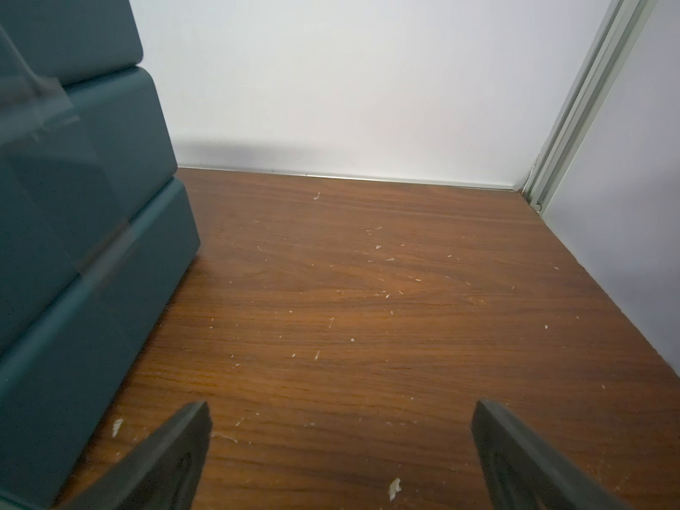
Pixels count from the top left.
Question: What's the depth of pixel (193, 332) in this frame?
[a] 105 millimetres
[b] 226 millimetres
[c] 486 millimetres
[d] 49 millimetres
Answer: [b]

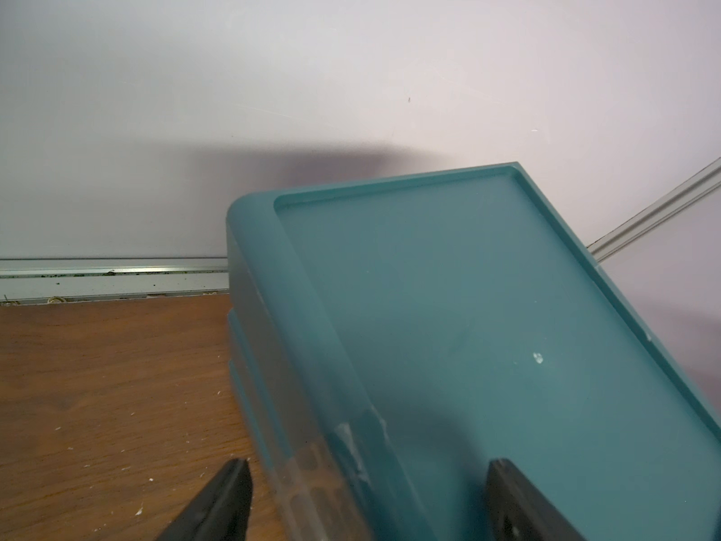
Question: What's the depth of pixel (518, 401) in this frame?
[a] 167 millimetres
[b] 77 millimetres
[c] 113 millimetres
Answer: [c]

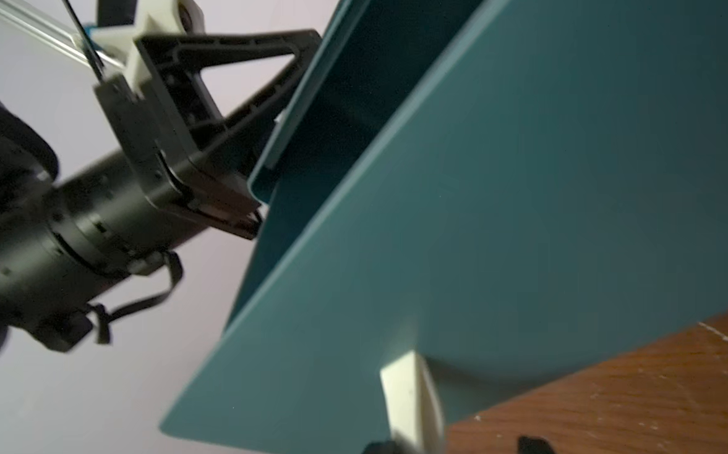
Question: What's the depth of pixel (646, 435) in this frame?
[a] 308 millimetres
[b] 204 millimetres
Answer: [b]

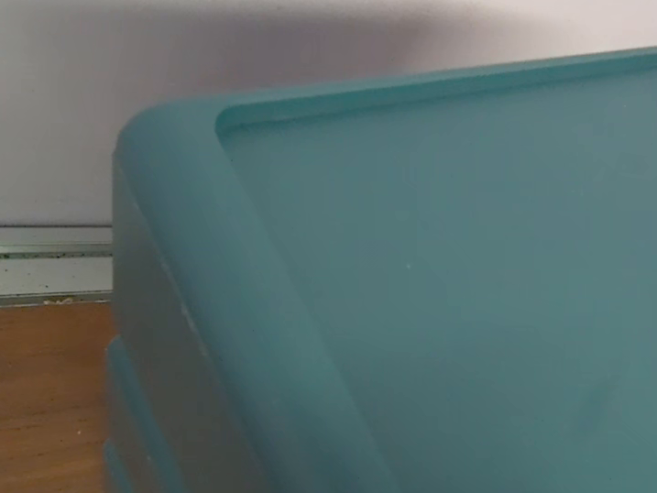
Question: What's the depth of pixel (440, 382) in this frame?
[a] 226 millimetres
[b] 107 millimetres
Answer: [b]

